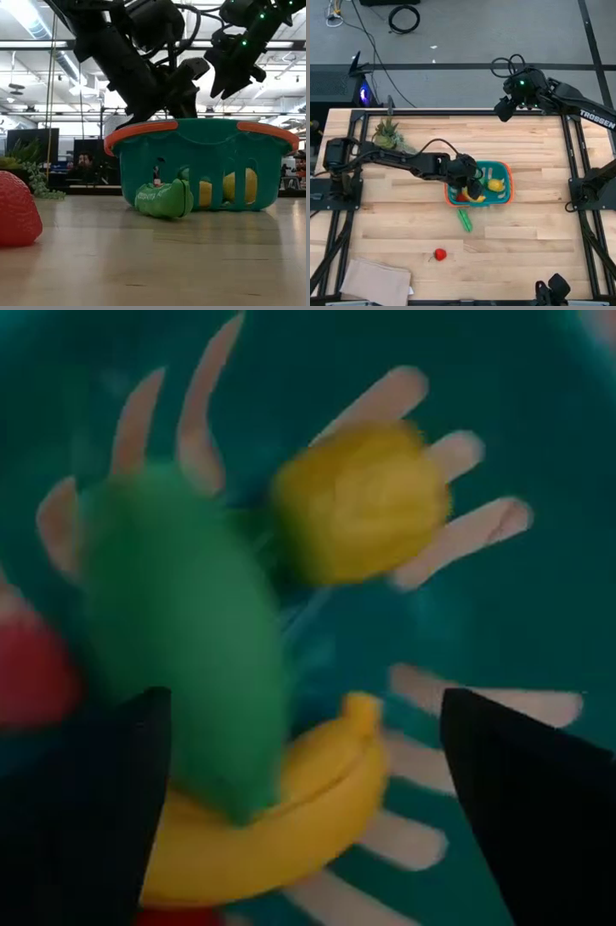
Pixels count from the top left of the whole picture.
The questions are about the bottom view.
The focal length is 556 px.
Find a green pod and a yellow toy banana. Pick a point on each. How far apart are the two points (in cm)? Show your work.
Green pod: pixel (181, 635), depth ≈ 12.6 cm
Yellow toy banana: pixel (296, 805), depth ≈ 13.2 cm
Difference in the image plane ≈ 4.8 cm
Depth difference = 13.2 - 12.6 = 0.6 cm
Distance = √(difference in the image plane² + depth difference²) = √(4.8² + 0.6²) = 4.8 cm
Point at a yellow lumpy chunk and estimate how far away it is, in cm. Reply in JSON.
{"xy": [360, 500], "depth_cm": 15.3}
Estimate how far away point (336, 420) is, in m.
0.184
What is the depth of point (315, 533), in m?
0.153
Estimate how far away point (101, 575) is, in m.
0.138
